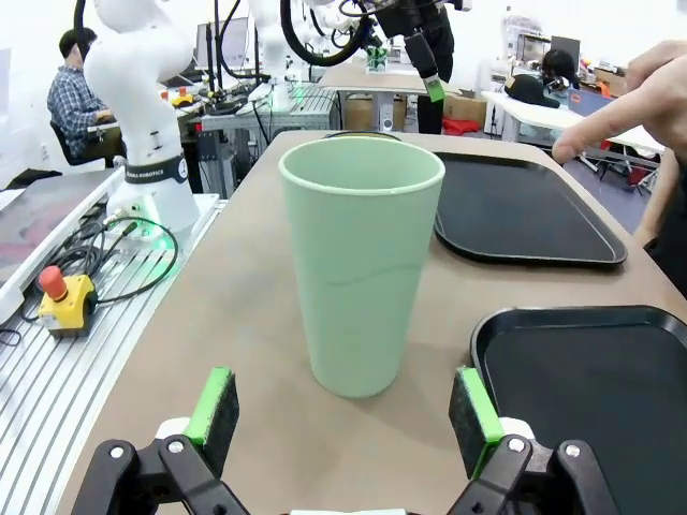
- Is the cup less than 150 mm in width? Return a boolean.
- true
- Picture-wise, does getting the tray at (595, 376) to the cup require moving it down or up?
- up
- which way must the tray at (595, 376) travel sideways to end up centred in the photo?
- left
